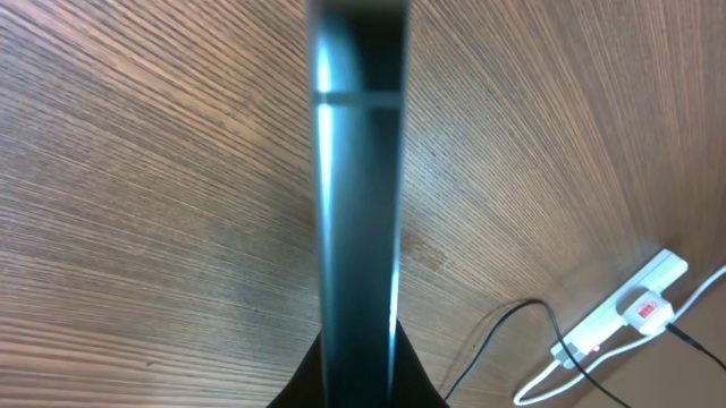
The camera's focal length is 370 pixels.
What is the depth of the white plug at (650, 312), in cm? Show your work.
Physical size ≈ 4.9 cm
Opposite edges: (635, 328), (664, 299)
Size in the image = √((664 − 635)² + (328 − 299)²) = 41 px
Depth = focal length × physical size ÷ size in the image = 370 × 4.9 ÷ 41 = 44.2 cm
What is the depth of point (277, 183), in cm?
18.3
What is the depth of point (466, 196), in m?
0.250
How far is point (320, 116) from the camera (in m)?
0.045
